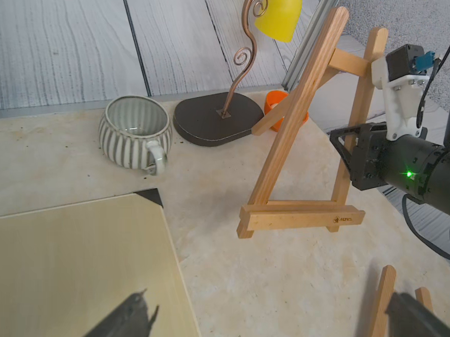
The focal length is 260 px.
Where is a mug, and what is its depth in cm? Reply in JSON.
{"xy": [133, 135], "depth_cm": 34.7}
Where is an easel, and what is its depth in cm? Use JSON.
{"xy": [292, 120], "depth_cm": 28.3}
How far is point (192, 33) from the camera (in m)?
0.51
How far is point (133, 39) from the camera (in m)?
0.45
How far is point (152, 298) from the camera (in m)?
0.30
